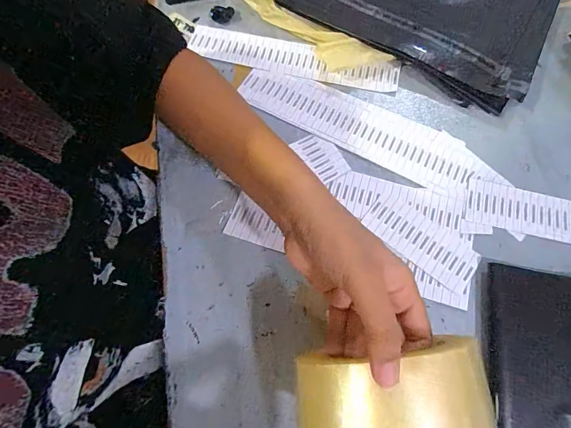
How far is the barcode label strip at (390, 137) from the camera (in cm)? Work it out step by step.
Edges: (256, 69), (505, 186)
True span ≈ 28.7 cm
Span in the image = √((505 − 256)² + (186 − 69)²) = 275 px
Focal length ≈ 350 px
Depth = focal length × true span ÷ span in the image = 350 × 28.7 ÷ 275 = 36.5 cm
